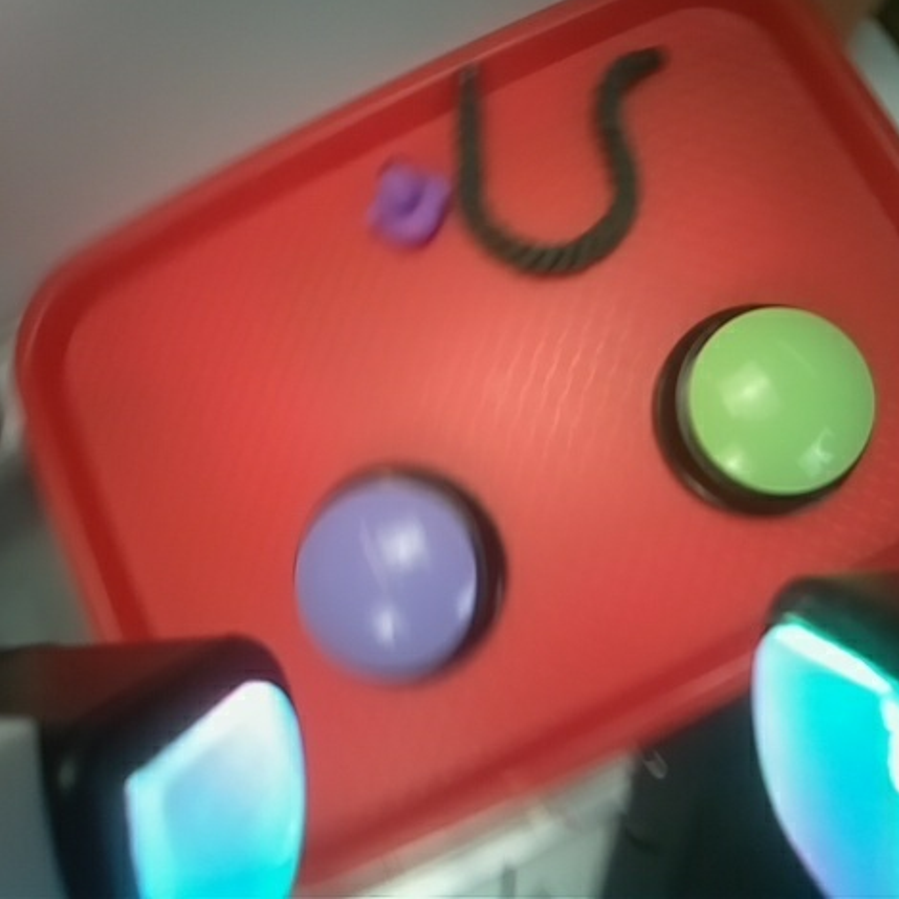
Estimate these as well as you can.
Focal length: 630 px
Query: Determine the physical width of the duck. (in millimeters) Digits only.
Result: 31
